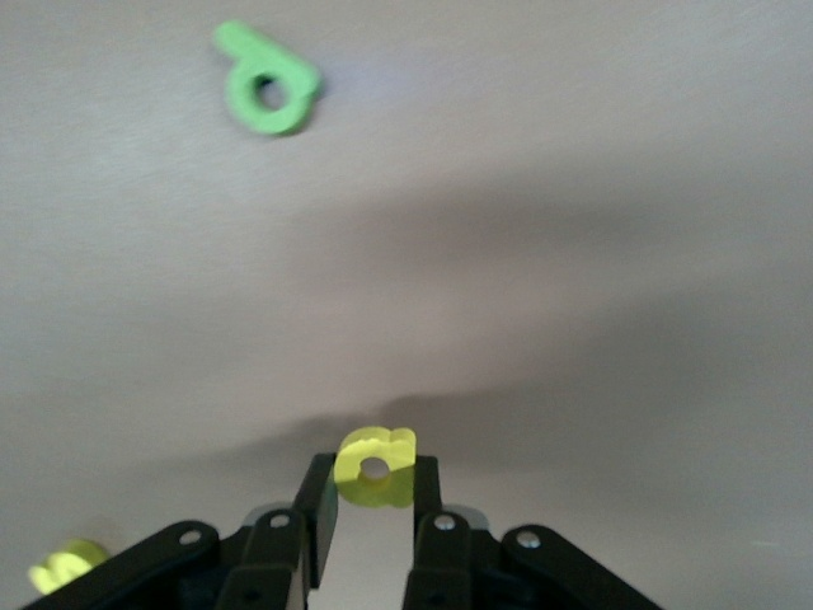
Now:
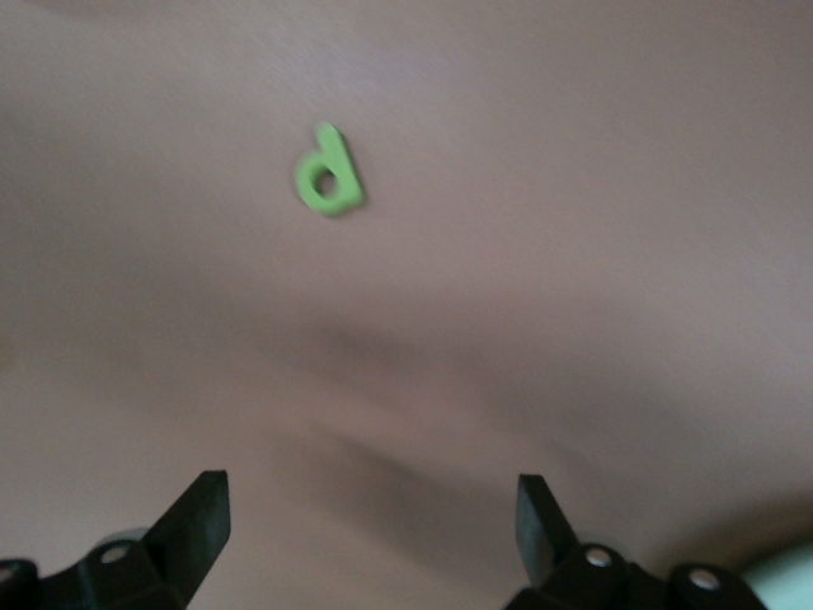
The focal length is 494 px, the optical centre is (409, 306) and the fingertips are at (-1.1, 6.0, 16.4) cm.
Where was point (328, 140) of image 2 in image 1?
[237, 42]
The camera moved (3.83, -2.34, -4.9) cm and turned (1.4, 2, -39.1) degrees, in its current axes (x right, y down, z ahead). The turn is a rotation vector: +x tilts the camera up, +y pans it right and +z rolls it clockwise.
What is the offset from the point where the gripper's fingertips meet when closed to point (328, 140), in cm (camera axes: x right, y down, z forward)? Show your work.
Match in image 1: (237, 42)
Lens distortion: small
Corrected for the turn = (237, 42) rotated by (-1.4, -2, 39.1) degrees = (422, 1)
Parallax in y = 1 - 140 = -139 px
Pixels from centre = 1 - 306 = -305 px
Depth = (focal length × move down - pixels from centre × move ahead) / parallax = (494 × (-2.34) - (-305) × (-4.9)) / (-139) = (-1155.96 - 1494.5) / (-139) = -2650.46 / (-139) = 19.1 cm
Right of the camera = (x - centre x) × depth / focal length = (328 - 409) × 19.1 / 494 = -3.1 cm
Down from the camera = (y - centre y) × depth / focal length = (140 - 306) × 19.1 / 494 = -6.4 cm
Offset = (right, down, depth) - fingertips = (-3.1, -6.4, 19.1) - (-1.1, 6.0, 16.4) = (-2.0, -12.4, 2.7) cm
Would the fingertips close on that exact spot? no
